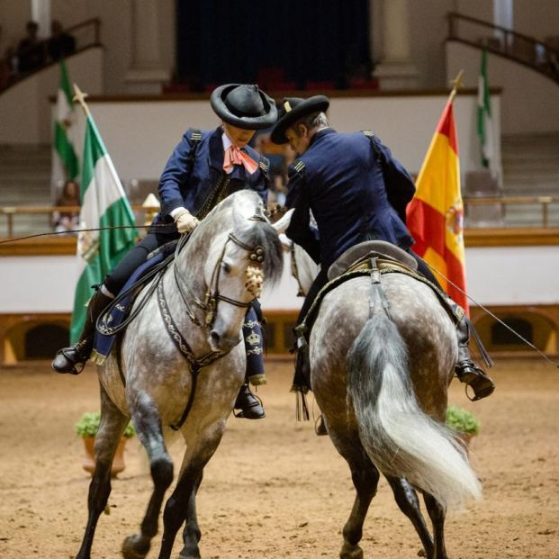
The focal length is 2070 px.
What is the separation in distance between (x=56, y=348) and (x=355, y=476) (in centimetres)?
2097

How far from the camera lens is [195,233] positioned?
963 cm

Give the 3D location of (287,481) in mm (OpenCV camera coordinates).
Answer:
(62, 1544, 15841)

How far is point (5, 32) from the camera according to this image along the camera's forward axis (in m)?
45.8

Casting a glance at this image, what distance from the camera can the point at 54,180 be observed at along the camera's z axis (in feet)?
123

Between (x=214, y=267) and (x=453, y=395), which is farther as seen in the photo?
(x=453, y=395)

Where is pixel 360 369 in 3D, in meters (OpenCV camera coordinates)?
(0.35, 0.39, 9.01)

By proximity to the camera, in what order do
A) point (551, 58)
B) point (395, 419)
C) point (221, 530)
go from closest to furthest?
point (395, 419), point (221, 530), point (551, 58)

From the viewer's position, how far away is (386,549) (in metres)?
11.6

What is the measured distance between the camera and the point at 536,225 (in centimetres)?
3349

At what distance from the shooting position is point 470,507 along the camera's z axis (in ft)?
44.9

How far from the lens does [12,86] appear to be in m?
42.9

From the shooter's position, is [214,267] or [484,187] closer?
[214,267]

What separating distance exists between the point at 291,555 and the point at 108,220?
7.38 m

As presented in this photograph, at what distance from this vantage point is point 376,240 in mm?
10202

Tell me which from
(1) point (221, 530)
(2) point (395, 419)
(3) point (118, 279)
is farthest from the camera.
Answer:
(1) point (221, 530)

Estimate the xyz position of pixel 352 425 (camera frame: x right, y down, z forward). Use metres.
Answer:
(0.36, 0.71, 10.13)

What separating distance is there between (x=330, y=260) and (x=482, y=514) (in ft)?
10.9

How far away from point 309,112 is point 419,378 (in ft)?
5.78

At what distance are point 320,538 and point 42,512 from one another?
7.94 feet

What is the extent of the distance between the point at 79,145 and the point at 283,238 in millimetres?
26233

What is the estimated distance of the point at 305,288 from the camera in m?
12.9

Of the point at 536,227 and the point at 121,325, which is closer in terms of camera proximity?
the point at 121,325
